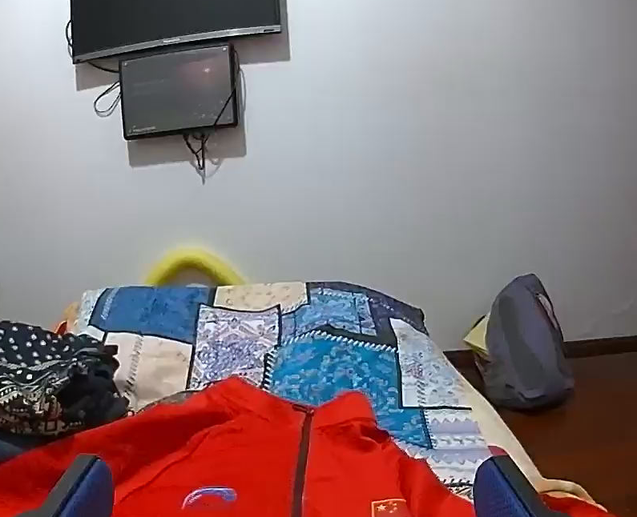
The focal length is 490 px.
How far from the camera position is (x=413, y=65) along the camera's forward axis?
1585 millimetres

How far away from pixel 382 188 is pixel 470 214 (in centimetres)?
33.8

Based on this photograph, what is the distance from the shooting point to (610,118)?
165.9 centimetres

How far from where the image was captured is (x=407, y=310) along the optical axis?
107.8 centimetres

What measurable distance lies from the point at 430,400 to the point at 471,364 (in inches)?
46.26

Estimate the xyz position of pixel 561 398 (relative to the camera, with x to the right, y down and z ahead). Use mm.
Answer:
(855, 456, 1521)

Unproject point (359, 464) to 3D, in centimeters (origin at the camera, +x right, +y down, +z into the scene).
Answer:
(5.0, 23.9, 54.0)

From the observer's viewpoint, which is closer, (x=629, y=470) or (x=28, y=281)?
(x=629, y=470)

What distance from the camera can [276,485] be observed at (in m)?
0.49

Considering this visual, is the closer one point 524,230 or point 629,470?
point 629,470

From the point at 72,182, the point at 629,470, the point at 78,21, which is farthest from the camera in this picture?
the point at 72,182

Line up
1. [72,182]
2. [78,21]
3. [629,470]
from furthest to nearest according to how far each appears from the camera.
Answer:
[72,182] > [78,21] > [629,470]

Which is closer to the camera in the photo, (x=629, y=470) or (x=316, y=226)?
(x=629, y=470)

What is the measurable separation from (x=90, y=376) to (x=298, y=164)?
1195mm

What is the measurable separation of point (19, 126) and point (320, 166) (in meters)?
1.11

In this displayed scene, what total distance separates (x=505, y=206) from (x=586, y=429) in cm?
83.6

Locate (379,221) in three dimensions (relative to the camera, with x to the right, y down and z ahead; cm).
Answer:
(21.1, -13.2, 171.1)

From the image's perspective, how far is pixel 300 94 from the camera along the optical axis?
158.8 centimetres

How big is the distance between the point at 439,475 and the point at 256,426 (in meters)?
0.24

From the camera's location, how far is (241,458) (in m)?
0.54

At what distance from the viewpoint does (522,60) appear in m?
1.59

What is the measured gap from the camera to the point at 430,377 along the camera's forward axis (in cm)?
80.2

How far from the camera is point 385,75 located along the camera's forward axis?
5.212ft
